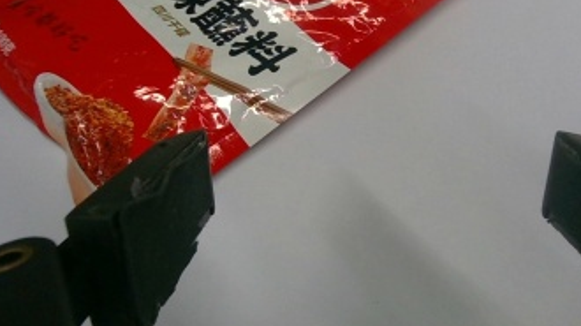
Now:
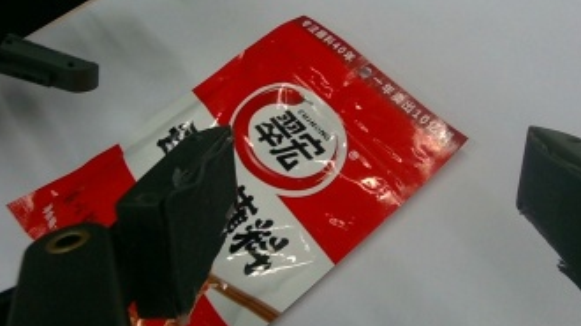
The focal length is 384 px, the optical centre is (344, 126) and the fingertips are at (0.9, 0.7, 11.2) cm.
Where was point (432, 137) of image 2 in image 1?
out of view
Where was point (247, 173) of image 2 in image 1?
out of view
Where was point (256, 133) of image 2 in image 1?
out of view
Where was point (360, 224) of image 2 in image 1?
[372, 36]
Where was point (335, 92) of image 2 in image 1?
out of view
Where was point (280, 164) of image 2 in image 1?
out of view
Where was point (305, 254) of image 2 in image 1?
[315, 61]
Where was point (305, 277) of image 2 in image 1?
[317, 81]
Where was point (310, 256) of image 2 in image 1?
[321, 63]
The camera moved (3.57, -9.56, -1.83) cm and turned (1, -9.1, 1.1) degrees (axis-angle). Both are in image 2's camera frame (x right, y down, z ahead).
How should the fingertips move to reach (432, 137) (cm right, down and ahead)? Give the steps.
Same point in image 1: out of view, so can't triangulate
Estimated depth ≈ 22.5 cm
Right of the camera = (x - centre x) * depth / focal length = (432 - 344) * 22.5 / 384 = 5.2 cm
Down from the camera = (y - centre y) * depth / focal length = (137 - 126) * 22.5 / 384 = 0.6 cm
From the fingertips = (right, down, depth) - fingertips = (5.2, 0.6, 22.5) - (0.9, 0.7, 11.2) = (4.3, -0.1, 11.3) cm
Between the fingers? no
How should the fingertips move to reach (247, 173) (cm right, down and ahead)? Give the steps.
Same point in image 1: out of view, so can't triangulate
Estimated depth ≈ 22.7 cm
Right of the camera = (x - centre x) * depth / focal length = (247 - 344) * 22.7 / 384 = -5.7 cm
Down from the camera = (y - centre y) * depth / focal length = (173 - 126) * 22.7 / 384 = 2.8 cm
From the fingertips = (right, down, depth) - fingertips = (-5.7, 2.8, 22.7) - (0.9, 0.7, 11.2) = (-6.6, 2.1, 11.5) cm
Between the fingers? no
